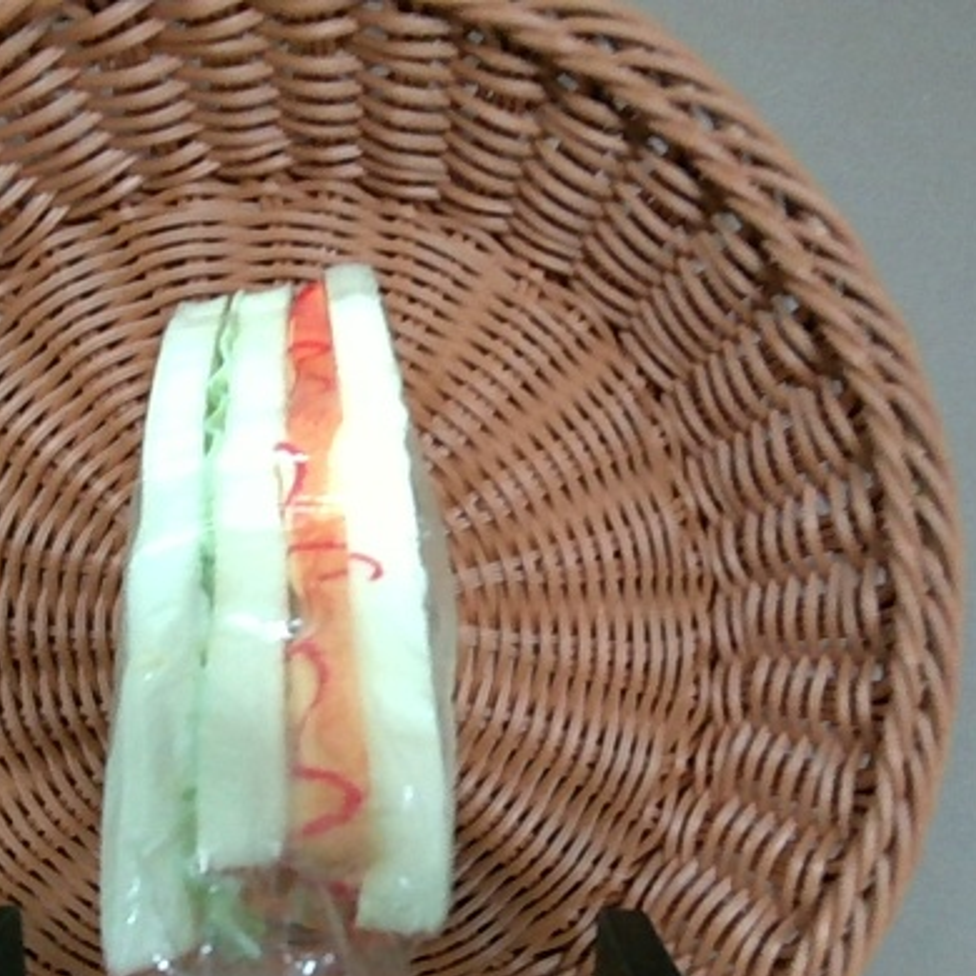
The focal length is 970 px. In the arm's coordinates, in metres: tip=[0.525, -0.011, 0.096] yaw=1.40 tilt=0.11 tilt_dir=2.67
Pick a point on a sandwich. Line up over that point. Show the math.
Sandwich: at (294, 676)
Going straight down, the gripper lands at: (317, 924)
Offset right in the image ≈ -0.002 m
Offset up in the image ≈ 0.043 m
Image right, in the arm's axes = (cos(yaw), sin(yaw)) = (cos(1.40), sin(1.40)) = (0.170, 0.985)
Image up, in the arm's axes = (-sin(yaw), cos(yaw)) = (-0.985, 0.170)
Move = offset right × image right + offset up × image up = -0.002 × (0.170, 0.985) + 0.043 × (-0.985, 0.170) = (-0.043, 0.005) m
Target = tip + move = (0.525, -0.011) + (-0.043, 0.005) = (0.482, -0.006) m
Length of the move = √((-0.043)² + 0.005²) = 0.043 m
Lined up before the move (within 0.02 m)? 0.043 ≥ 0.02, so no
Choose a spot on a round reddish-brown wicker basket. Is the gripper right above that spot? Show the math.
Round reddish-brown wicker basket: at (709, 501)
Going straight down, the gripper lands at: (317, 924)
Offset right in the image ≈ 0.096 m
Offset up in the image ≈ 0.074 m
Image right, in the arm's axes = (cos(yaw), sin(yaw)) = (cos(1.40), sin(1.40)) = (0.170, 0.985)
Image up, in the arm's axes = (-sin(yaw), cos(yaw)) = (-0.985, 0.170)
Move = offset right × image right + offset up × image up = 0.096 × (0.170, 0.985) + 0.074 × (-0.985, 0.170) = (-0.057, 0.107) m
Target = tip + move = (0.525, -0.011) + (-0.057, 0.107) = (0.468, 0.096) m
Length of the move = √((-0.057)² + 0.107²) = 0.121 m
Lined up (within 0.02 m)? 0.121 ≥ 0.02, so no
